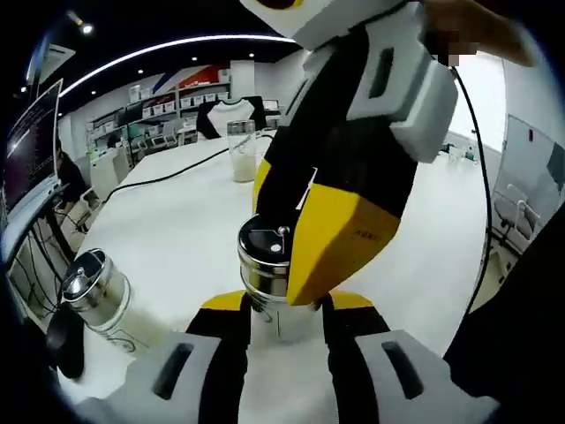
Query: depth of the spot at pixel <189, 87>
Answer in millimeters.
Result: 3426mm
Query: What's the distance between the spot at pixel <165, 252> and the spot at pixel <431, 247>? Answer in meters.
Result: 0.335m
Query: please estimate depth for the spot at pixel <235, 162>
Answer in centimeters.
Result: 34.9cm
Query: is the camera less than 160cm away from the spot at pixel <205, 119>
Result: yes
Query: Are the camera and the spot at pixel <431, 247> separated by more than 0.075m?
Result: yes
